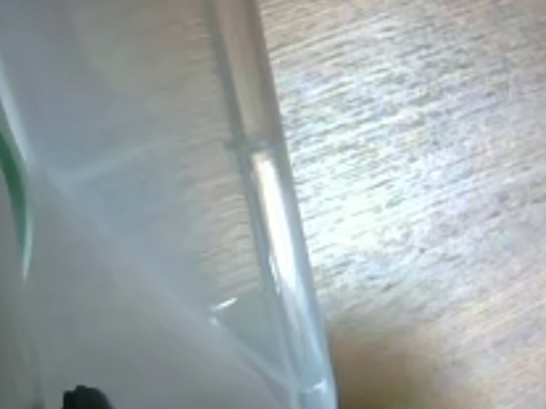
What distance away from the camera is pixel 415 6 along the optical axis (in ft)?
0.991

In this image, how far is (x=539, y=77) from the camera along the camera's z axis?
13.38 inches

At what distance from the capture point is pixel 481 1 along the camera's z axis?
31.5cm

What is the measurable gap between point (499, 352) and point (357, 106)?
13.4 centimetres

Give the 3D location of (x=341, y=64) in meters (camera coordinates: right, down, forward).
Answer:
(0.021, -0.047, 0.296)

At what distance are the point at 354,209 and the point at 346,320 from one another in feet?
0.145

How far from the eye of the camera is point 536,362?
0.395m

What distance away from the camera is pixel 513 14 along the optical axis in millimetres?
324

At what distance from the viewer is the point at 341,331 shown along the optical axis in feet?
1.110

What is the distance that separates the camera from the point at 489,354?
380mm

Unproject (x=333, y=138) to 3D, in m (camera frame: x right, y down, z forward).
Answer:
(0.019, -0.023, 0.305)

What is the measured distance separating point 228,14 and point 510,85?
11.8cm

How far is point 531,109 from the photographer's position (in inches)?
13.53

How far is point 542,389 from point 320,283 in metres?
0.130

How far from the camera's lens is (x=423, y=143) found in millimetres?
325

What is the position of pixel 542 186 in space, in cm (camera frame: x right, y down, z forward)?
(9.8, -0.8, 36.0)
